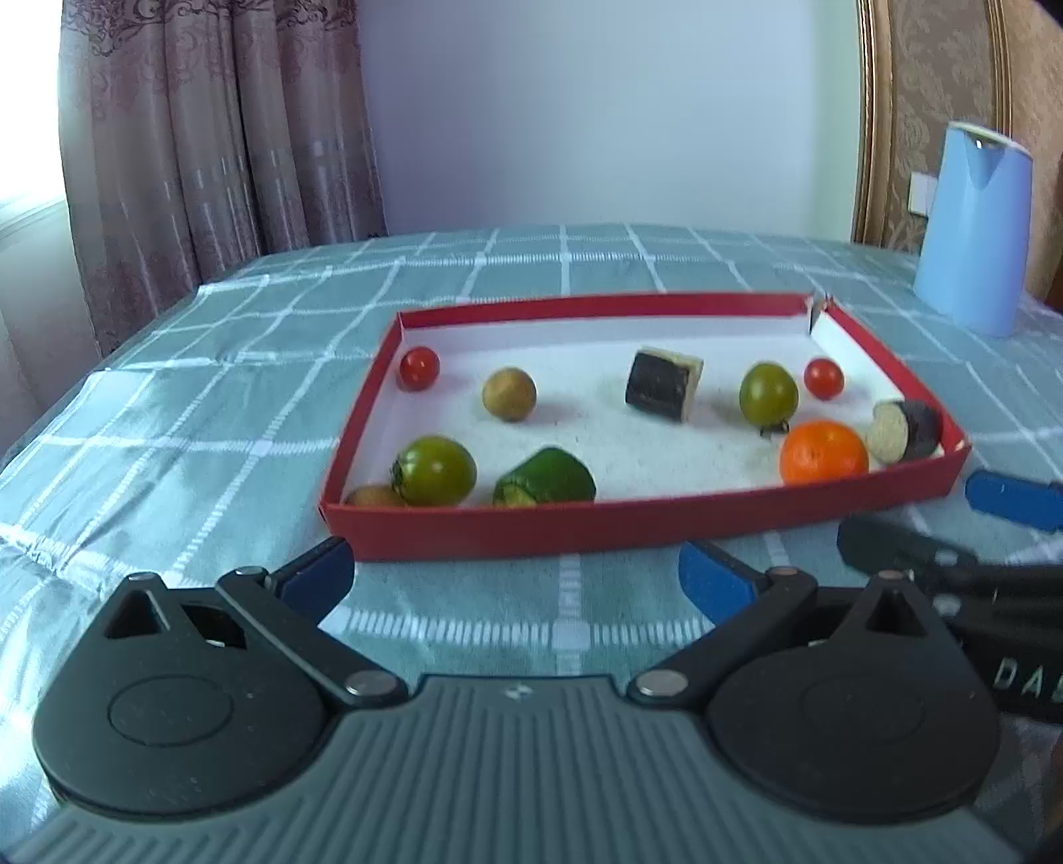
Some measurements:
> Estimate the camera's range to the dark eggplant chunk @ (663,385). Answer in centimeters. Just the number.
25.5
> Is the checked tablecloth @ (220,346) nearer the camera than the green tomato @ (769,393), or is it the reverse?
green tomato
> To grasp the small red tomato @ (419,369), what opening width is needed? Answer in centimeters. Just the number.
2.6
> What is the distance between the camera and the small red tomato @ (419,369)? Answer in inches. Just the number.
11.9
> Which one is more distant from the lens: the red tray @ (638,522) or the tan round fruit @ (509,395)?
tan round fruit
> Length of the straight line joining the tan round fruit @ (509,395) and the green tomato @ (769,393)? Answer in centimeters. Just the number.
14.4
